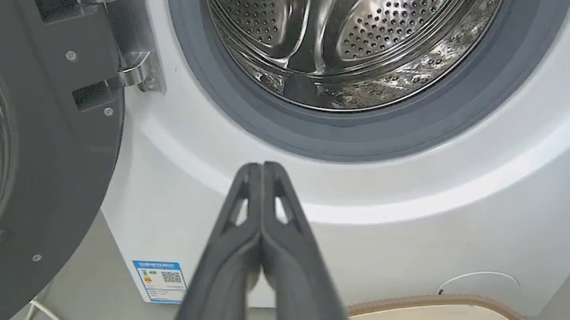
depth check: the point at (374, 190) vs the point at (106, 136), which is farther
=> the point at (374, 190)
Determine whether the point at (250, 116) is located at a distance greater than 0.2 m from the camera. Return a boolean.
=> true
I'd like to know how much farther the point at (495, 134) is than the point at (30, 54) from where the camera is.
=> 0.134 m
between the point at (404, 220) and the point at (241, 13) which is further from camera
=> the point at (241, 13)
